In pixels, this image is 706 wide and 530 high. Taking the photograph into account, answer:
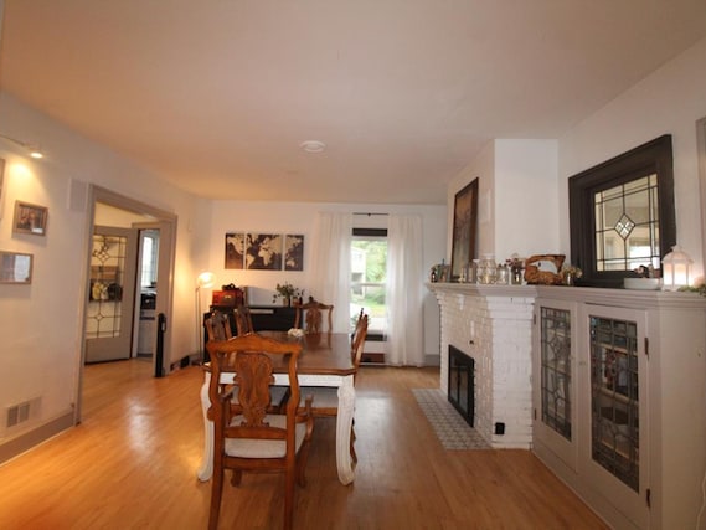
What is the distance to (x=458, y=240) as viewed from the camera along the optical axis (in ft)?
12.6

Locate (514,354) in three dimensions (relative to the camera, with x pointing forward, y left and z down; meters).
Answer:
(2.82, -1.31, 0.73)

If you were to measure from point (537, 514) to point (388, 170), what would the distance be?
3.25 meters

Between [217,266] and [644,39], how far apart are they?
549cm

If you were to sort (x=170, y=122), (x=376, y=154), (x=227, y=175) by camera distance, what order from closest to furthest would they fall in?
(x=170, y=122)
(x=376, y=154)
(x=227, y=175)

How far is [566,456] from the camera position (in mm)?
2314

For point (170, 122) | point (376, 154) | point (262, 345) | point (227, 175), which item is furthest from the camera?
point (227, 175)

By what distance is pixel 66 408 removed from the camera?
2936 millimetres

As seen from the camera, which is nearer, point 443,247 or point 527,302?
point 527,302

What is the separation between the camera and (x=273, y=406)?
2313mm

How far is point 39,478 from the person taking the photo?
2.19m

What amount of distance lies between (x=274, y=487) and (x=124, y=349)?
449cm

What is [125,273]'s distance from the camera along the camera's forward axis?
5460 mm

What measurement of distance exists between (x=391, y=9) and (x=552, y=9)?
0.73 meters

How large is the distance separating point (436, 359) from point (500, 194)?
332 centimetres

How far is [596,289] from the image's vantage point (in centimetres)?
201

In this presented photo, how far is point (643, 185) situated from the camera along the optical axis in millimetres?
2210

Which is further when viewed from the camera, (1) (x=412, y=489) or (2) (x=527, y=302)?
(2) (x=527, y=302)

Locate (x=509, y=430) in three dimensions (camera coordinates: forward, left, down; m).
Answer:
(2.80, -1.26, 1.33)

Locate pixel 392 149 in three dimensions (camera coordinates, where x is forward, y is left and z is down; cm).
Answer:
(330, -38, -110)

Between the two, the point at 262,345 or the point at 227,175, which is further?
the point at 227,175

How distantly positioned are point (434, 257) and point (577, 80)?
12.1 feet

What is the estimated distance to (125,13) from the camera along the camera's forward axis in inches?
63.8
